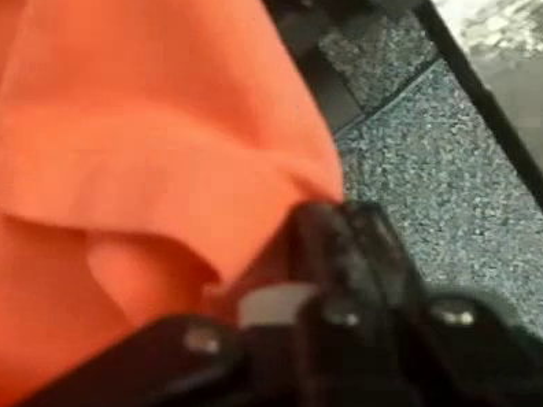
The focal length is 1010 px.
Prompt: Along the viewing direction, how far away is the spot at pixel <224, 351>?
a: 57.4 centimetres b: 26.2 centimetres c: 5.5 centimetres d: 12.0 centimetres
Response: d

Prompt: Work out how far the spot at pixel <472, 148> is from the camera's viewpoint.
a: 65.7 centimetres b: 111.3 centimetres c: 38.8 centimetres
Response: b

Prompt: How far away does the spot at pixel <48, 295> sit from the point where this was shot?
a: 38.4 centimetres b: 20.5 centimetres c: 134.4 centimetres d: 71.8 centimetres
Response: b

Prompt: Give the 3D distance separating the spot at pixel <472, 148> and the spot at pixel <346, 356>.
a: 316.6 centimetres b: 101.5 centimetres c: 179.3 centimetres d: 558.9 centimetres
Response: b

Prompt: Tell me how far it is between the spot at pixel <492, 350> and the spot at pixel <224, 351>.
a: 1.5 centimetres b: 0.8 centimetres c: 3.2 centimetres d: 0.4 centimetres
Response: c

